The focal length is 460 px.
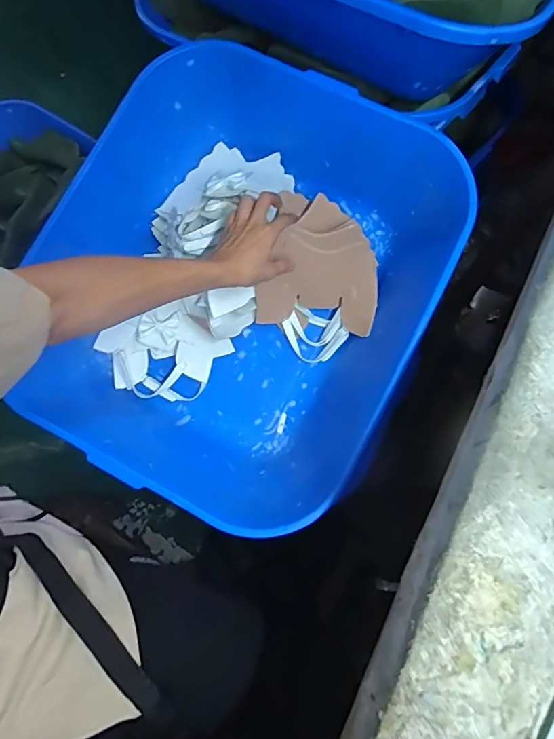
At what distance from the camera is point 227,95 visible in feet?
2.21

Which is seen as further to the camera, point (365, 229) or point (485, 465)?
point (365, 229)

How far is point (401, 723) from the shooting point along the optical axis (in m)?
0.31

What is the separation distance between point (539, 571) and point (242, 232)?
467 millimetres

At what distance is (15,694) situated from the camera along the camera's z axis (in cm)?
41.4

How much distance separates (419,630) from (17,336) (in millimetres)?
341

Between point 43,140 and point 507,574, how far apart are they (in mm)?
1299

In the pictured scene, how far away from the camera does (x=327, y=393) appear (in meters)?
0.72

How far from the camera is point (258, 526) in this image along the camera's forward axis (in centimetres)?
56.5

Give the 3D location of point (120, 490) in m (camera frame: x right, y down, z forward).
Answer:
(-0.336, 0.255, 0.994)

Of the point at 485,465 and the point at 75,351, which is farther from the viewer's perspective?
the point at 75,351

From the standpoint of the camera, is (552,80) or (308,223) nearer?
(308,223)

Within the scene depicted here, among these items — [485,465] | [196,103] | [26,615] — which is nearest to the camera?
[485,465]

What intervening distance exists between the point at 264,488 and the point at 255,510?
55 mm

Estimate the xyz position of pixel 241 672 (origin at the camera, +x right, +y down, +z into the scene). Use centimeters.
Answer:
(-3.7, 30.5, 48.7)

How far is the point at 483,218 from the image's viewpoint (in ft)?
3.46

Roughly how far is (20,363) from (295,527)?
0.36 m

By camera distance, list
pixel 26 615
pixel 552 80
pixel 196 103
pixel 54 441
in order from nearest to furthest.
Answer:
pixel 26 615
pixel 196 103
pixel 54 441
pixel 552 80

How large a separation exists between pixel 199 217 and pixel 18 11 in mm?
1278

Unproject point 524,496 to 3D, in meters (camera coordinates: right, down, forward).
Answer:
(0.183, 0.093, 0.349)

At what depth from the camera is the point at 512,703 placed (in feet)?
1.04

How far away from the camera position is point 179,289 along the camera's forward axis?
1.637ft

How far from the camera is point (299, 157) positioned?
735mm
